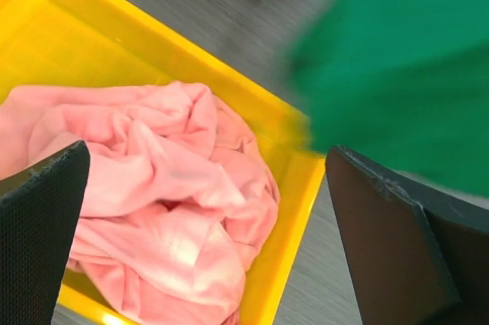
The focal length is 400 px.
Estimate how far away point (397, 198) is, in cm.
9.6
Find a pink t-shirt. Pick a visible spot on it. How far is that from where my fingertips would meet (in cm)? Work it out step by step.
Where the fingertips would meet: pixel (211, 153), depth ≈ 14.9 cm
Pink t-shirt: pixel (149, 194), depth ≈ 28.9 cm
Ahead = object depth - fingertip depth = 28.9 - 14.9 = 14.0 cm
Right of the fingertips ≈ -4.8 cm
Down from the fingertips ≈ 4.7 cm
Straight-line distance = √(ahead² + right² + down²) = √(14.0² + (-4.8)² + 4.7²) = 15.5 cm
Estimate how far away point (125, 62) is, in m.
0.416
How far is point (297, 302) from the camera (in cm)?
39.5
